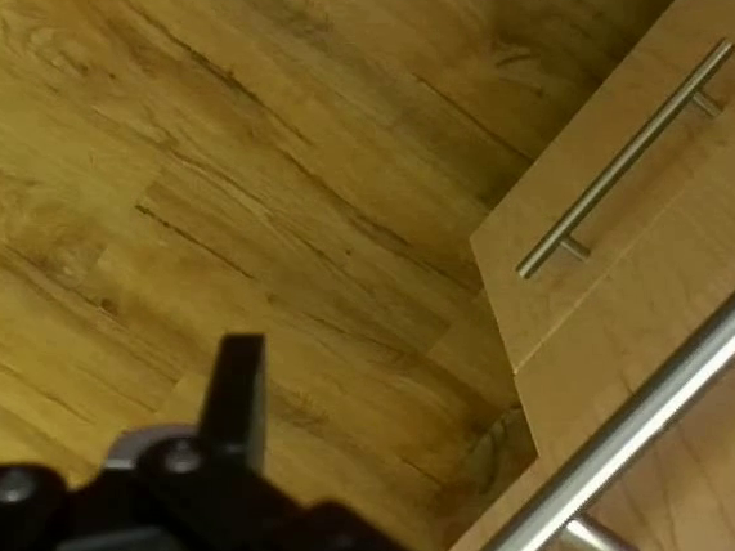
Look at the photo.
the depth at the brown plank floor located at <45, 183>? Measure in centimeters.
101.6 cm or so.
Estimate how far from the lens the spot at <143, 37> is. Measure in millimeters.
That's 956 mm.
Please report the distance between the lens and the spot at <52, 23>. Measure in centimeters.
Looks like 95.2 cm.
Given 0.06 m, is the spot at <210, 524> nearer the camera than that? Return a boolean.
False
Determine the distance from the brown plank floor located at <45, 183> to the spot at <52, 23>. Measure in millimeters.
It's about 171 mm.
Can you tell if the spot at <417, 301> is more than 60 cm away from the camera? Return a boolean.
True
